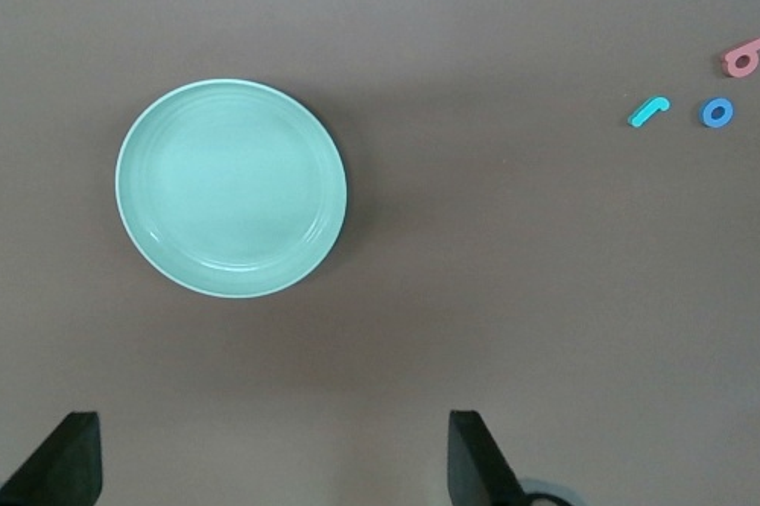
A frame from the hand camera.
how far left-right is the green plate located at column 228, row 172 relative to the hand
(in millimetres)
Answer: 65 mm to the left
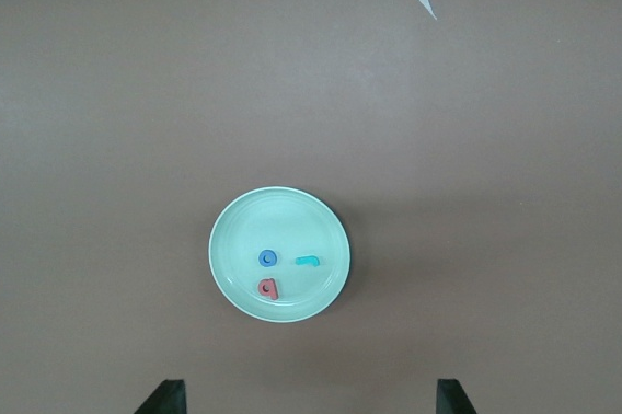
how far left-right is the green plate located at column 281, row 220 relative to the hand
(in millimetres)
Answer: 72 mm to the left
